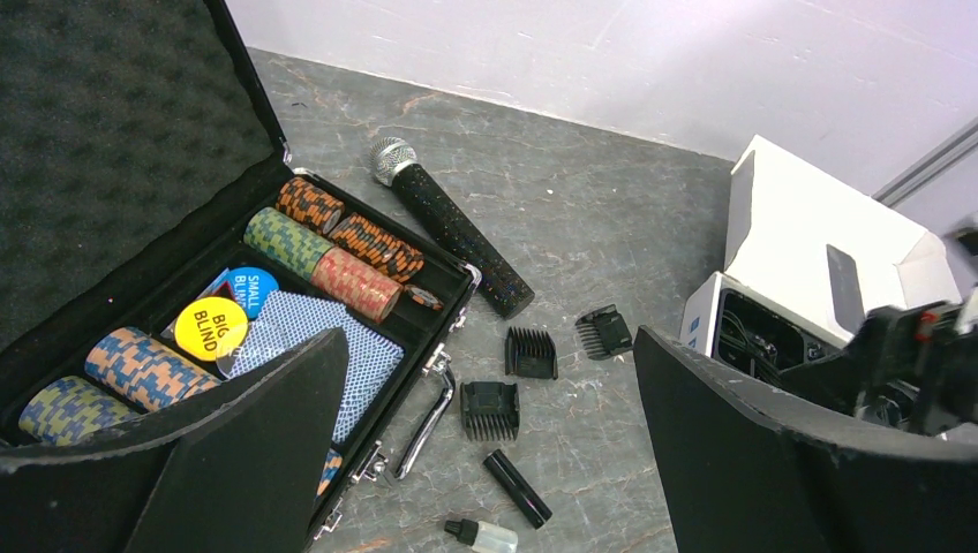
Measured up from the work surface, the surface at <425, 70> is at 2.2 cm.
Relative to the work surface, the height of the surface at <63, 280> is 5.5 cm.
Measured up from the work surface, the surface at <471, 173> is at 0.0 cm.
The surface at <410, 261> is 3.9 cm above the work surface.
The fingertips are 27.6 cm off the work surface.
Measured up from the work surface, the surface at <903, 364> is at 20.1 cm.
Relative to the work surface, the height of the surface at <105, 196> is 8.3 cm.
